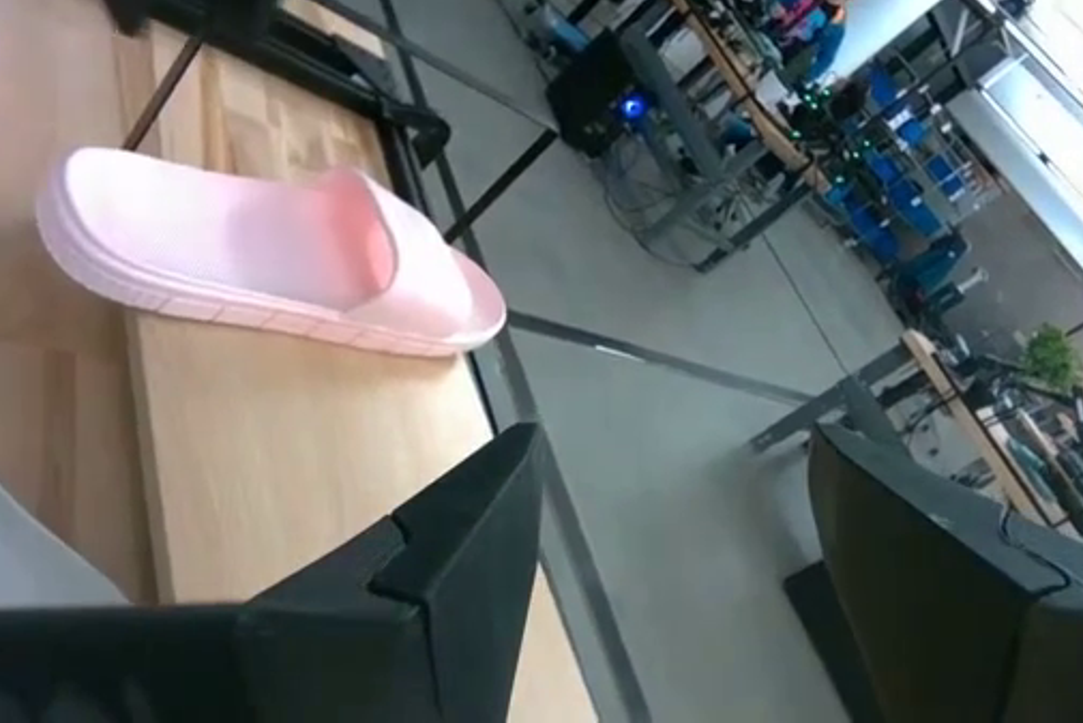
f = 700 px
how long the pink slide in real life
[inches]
9.2 in.

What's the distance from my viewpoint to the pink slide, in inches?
13.9 in.

